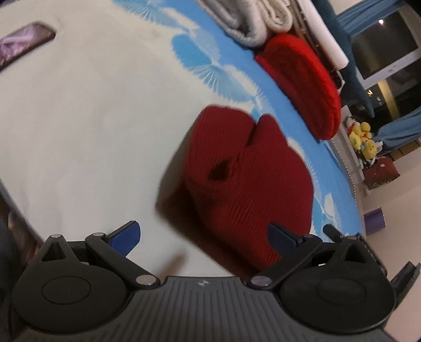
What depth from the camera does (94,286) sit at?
5.0cm

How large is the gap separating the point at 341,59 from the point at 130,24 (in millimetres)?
905

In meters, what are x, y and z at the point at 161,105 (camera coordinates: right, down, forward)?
(-0.070, -0.116, 0.297)

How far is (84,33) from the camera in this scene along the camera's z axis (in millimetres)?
234

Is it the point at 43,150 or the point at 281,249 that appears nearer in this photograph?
the point at 281,249

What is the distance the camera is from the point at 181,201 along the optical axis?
256 millimetres

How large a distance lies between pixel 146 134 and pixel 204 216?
0.137 metres

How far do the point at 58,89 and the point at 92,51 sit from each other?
107 millimetres

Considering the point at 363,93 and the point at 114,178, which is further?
the point at 363,93

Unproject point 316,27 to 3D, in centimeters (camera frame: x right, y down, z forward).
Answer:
(52.1, -69.9, 59.9)

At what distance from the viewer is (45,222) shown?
0.462 ft

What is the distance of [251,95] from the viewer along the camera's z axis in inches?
21.36

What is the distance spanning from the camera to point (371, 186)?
1.282 metres

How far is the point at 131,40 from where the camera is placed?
30.4cm

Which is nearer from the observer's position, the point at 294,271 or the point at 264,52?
the point at 294,271

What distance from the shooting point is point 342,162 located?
1.279m

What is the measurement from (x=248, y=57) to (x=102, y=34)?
0.637 metres
